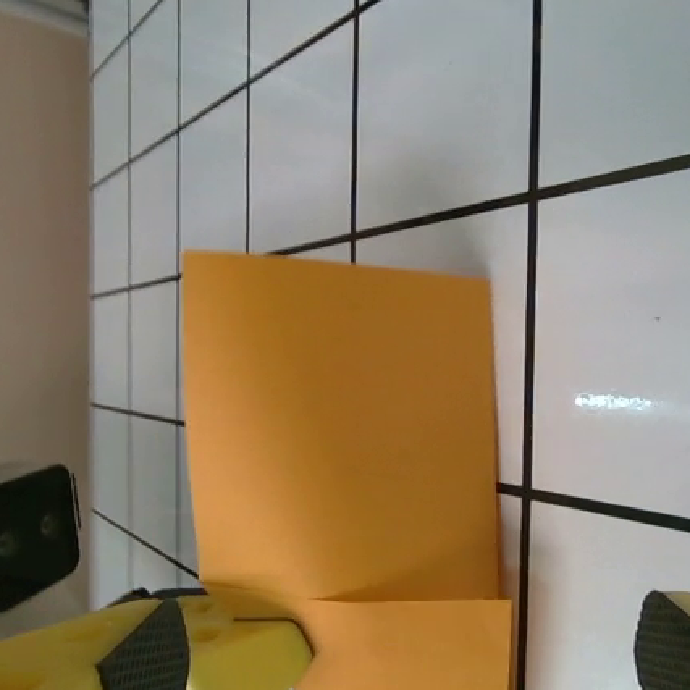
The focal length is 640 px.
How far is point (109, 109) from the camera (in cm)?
54.5
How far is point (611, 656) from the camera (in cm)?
19.5
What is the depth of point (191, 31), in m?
0.42
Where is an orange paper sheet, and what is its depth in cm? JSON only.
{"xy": [341, 380], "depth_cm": 20.9}
